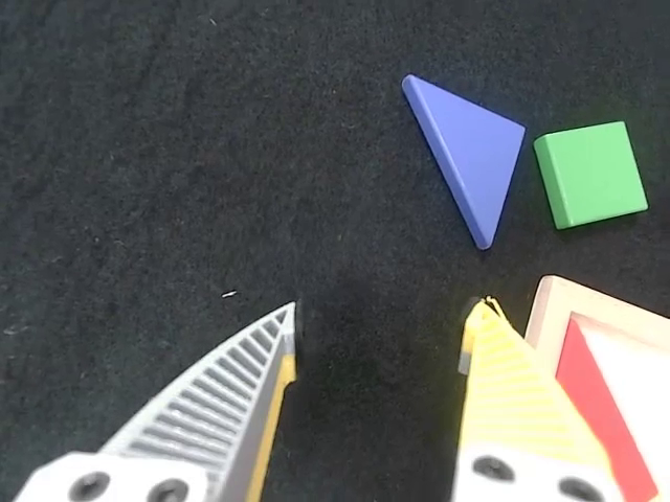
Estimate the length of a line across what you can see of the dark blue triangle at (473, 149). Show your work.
Physical span: about 3.5 cm
Edge pixels: (438, 166), (522, 126)
Span in pixels = sqrt((522 - 438)^2 + (166 - 126)^2) = 93 px
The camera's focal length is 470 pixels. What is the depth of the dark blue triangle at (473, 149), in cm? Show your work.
Depth = focal length * physical span / span in pixels = 470 * 3.5 / 93 = 17.7 cm
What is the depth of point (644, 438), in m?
0.17
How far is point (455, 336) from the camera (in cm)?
16.3
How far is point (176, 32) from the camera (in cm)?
15.8
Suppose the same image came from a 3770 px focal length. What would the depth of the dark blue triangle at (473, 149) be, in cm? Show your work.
Depth = focal length * physical span / span in pixels = 3770 * 3.5 / 93 = 141.9 cm
